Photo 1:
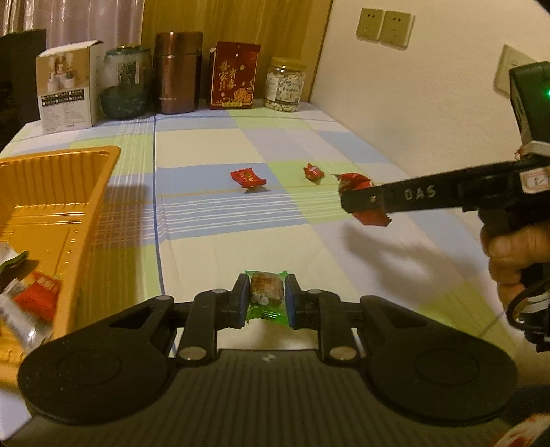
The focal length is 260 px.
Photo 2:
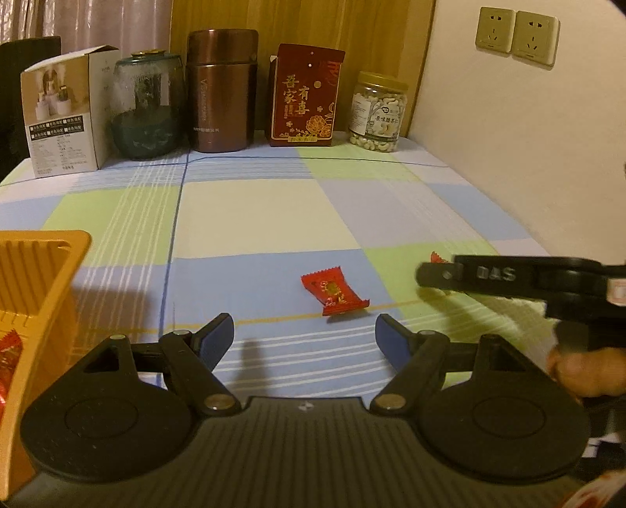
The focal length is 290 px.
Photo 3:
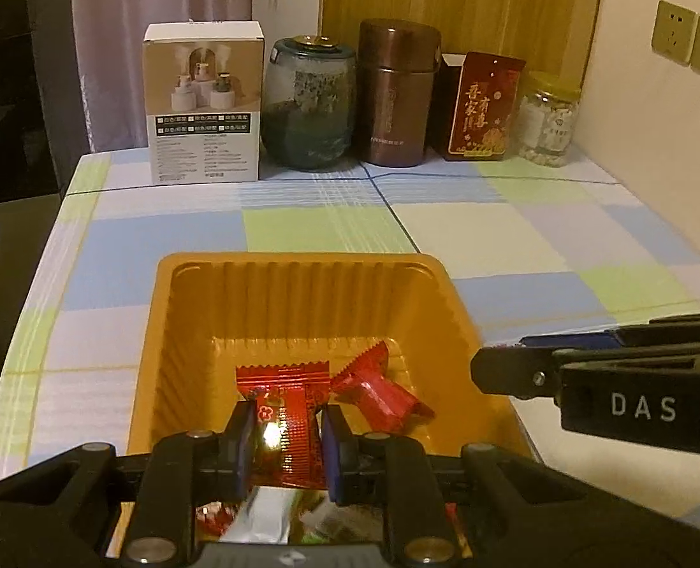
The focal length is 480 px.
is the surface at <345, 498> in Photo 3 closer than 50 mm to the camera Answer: no
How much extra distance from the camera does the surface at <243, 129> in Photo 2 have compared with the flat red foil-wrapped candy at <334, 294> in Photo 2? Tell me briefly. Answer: 221 mm behind.
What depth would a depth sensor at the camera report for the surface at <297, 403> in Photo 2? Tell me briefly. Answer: 60 mm from the camera.
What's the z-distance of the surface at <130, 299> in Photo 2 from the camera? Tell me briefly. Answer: Roughly 194 mm.
